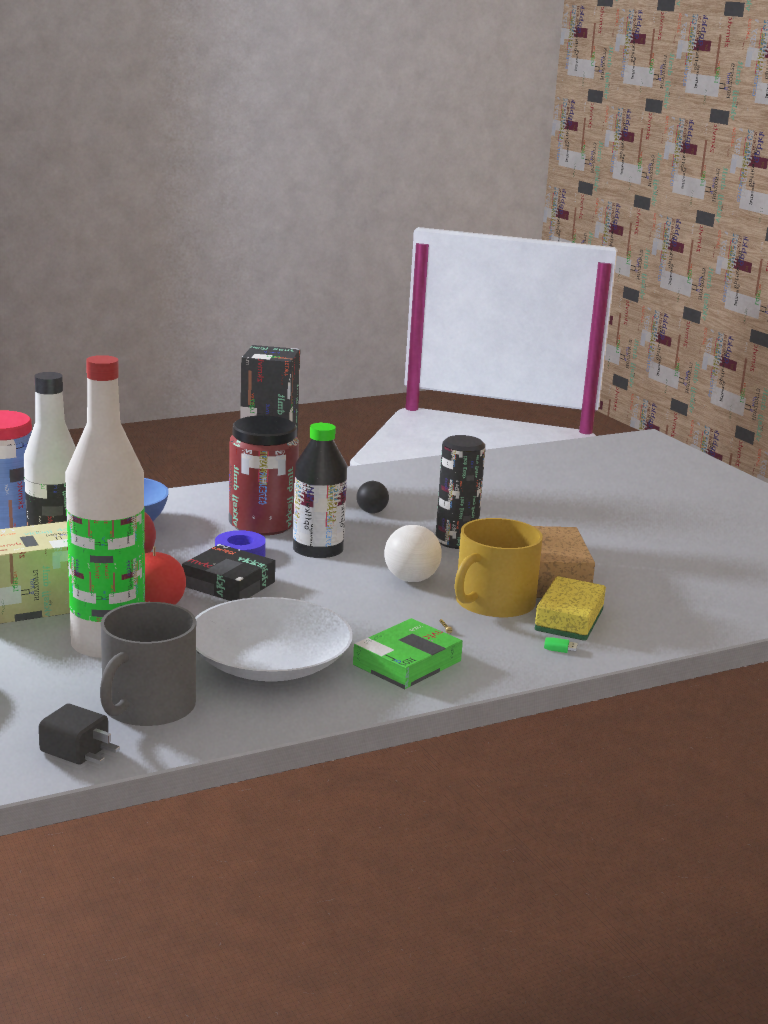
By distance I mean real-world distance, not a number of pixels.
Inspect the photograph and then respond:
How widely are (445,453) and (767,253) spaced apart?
2513 millimetres

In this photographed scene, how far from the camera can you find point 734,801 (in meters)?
2.449

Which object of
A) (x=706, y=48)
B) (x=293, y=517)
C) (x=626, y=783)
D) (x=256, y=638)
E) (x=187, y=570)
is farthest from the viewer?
(x=706, y=48)

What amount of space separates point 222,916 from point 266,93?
2.758 metres

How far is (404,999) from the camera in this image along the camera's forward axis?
6.335 feet

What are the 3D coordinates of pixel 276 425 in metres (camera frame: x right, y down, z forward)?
(-0.133, -0.107, 1.696)

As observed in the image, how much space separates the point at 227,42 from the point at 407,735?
10.316ft

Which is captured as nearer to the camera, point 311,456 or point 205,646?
point 205,646

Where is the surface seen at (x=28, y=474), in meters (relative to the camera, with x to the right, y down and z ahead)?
(-0.393, -0.041, 1.520)

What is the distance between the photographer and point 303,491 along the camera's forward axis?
163.1 centimetres

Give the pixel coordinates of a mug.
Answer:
(497,569)

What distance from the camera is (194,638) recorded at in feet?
4.203

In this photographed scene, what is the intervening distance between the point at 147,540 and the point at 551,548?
0.468 m

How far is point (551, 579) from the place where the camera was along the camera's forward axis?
1.575 meters

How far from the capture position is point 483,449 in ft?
5.472

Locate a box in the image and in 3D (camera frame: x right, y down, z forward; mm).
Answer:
[229,573], at (-172, 68, 1530)

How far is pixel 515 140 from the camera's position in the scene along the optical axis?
15.080ft

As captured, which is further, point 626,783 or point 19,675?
point 626,783

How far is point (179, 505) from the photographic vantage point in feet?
5.875
